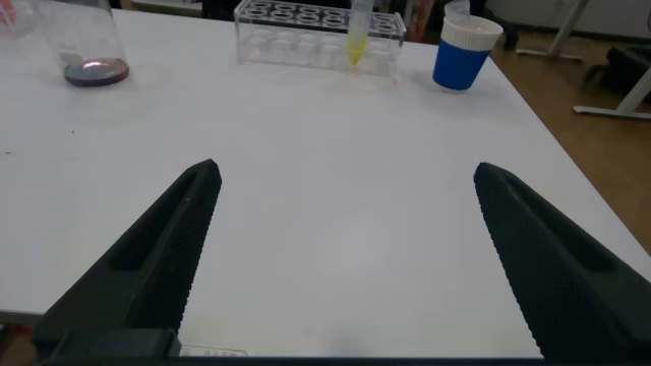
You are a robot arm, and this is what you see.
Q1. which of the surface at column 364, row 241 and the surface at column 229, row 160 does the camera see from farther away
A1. The surface at column 229, row 160.

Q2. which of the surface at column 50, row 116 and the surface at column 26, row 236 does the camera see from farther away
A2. The surface at column 50, row 116.

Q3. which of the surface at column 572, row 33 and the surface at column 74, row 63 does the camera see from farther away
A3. The surface at column 572, row 33.

